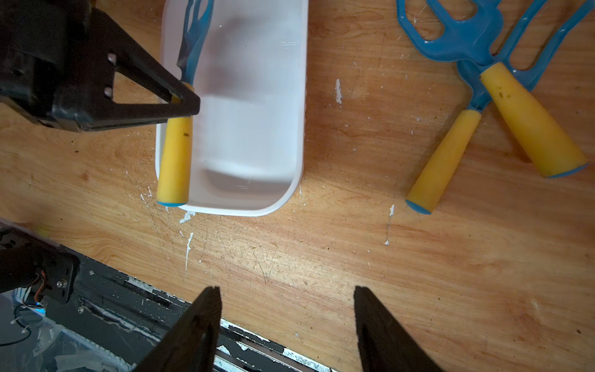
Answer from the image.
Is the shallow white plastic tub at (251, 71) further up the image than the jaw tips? Yes
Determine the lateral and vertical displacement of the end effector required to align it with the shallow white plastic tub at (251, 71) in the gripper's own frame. 5.5 centimeters to the left, then 8.6 centimeters up
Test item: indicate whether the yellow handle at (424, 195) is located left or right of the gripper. Right
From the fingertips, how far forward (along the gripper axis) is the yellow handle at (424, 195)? Approximately 11.4 centimeters
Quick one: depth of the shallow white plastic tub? Approximately 27.3 centimeters
